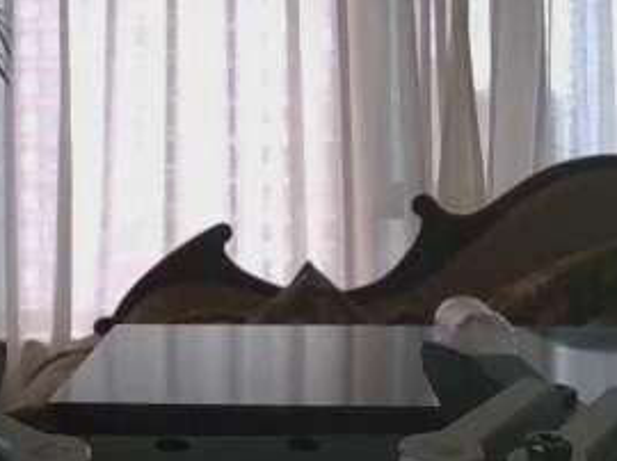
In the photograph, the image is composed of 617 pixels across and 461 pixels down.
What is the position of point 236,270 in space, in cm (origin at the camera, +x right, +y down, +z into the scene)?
(-19.9, 10.6, 244.9)

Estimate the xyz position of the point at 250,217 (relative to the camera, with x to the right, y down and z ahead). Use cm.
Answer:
(-20.1, -4.4, 304.1)

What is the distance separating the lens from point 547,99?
314.1 centimetres

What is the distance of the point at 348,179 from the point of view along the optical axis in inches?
120.39

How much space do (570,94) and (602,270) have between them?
3.433 ft

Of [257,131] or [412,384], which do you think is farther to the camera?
[257,131]

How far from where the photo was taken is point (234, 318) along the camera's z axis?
2.216 meters

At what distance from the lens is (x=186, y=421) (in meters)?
0.798

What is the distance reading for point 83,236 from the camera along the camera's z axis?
298.5 cm

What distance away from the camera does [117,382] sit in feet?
2.887

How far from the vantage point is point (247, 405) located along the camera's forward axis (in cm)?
81.3

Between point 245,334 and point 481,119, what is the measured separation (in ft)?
6.893

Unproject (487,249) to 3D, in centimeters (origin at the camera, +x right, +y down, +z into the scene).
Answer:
(46.2, 4.6, 248.5)

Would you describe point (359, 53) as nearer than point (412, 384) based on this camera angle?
No

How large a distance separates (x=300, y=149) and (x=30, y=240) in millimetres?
962

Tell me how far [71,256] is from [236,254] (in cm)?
55.5

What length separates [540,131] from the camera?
10.317 feet

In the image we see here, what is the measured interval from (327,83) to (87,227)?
94.2 cm

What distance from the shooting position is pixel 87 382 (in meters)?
0.878

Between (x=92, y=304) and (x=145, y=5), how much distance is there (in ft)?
3.380
